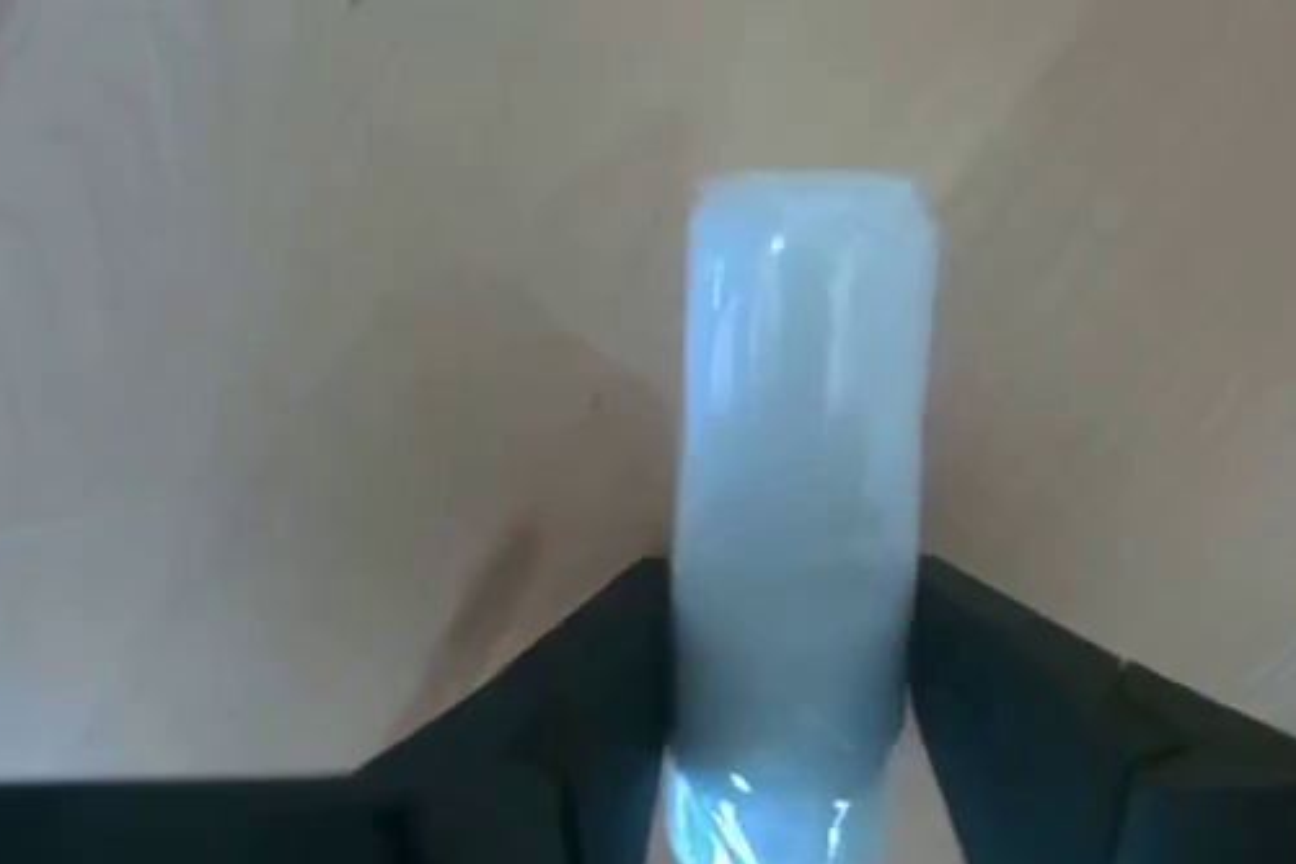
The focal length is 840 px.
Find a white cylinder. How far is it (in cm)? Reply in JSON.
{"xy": [816, 241], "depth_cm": 8.0}
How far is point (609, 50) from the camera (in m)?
0.088
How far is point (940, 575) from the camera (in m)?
0.098
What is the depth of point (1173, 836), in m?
0.054
